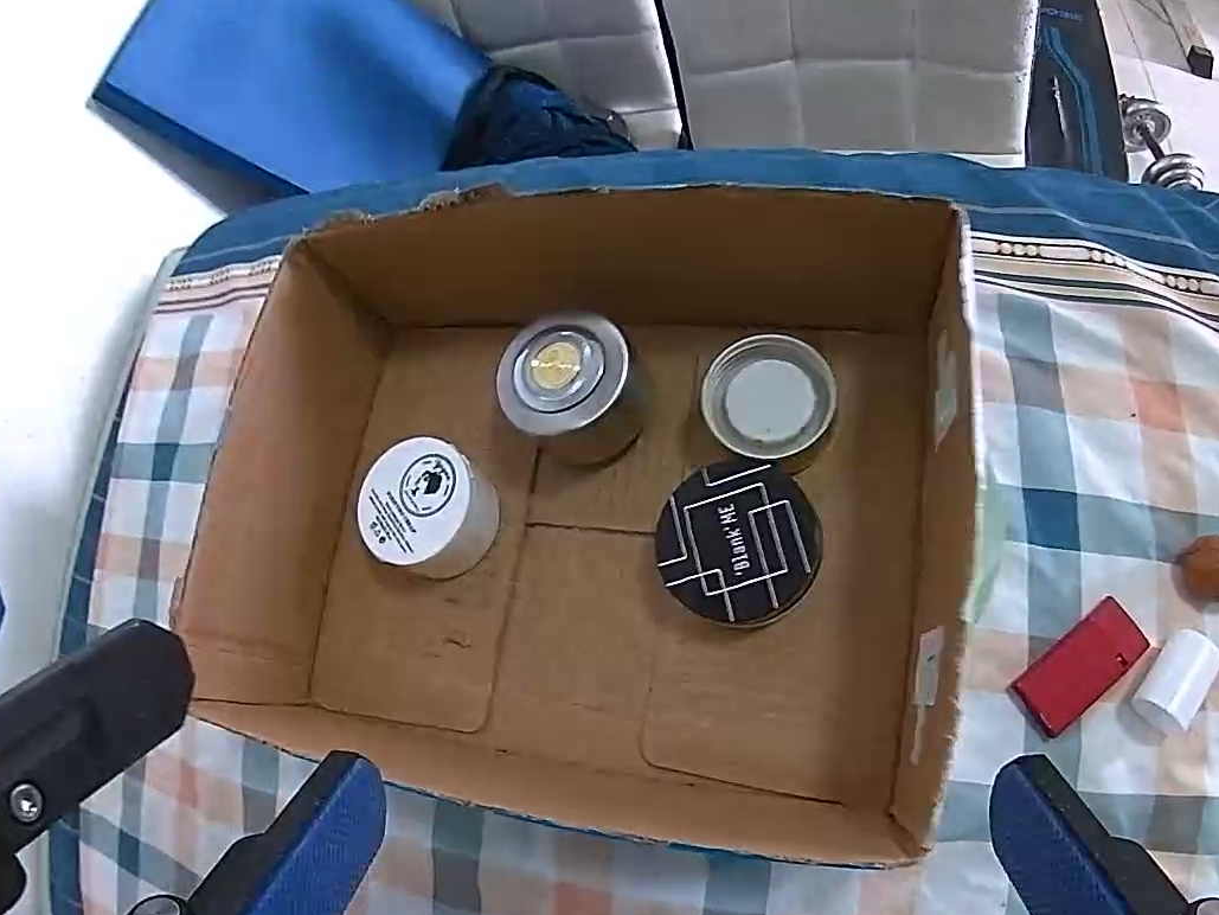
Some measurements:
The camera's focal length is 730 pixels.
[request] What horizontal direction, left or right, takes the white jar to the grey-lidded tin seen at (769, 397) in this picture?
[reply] right
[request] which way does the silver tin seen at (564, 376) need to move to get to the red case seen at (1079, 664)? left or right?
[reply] right
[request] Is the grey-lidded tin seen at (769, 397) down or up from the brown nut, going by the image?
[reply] up
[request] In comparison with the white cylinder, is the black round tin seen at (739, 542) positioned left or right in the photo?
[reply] left
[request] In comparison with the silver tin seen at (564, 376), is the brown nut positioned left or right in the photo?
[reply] right
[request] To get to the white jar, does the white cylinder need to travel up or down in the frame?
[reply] up
